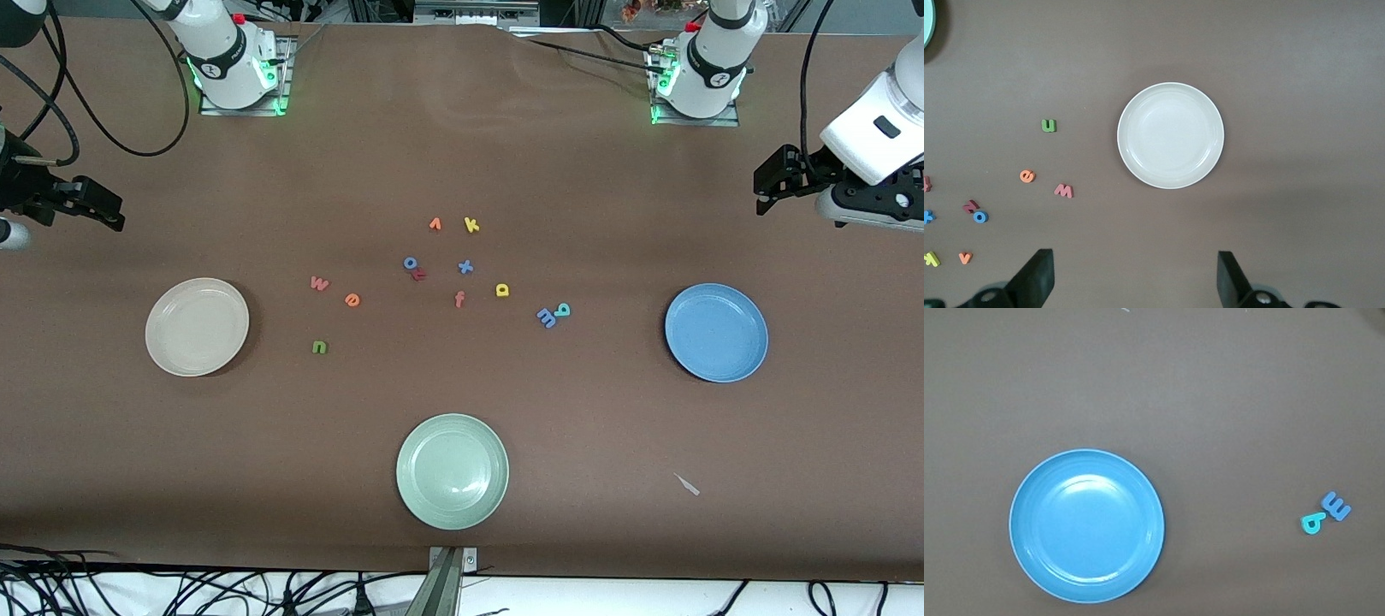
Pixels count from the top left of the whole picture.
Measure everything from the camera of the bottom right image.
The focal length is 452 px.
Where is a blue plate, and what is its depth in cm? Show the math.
Pixel: (1086, 524)
Edge pixels: (1032, 470), (1141, 581)
Span in the image = √((1141 - 1032)² + (581 - 470)²) = 156 px
True span ≈ 19.8 cm
Depth = focal length · true span / span in the image = 452 · 19.8 / 156 = 57.4 cm
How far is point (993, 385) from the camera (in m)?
0.581
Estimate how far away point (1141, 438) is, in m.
0.585
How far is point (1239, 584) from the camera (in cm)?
60.1
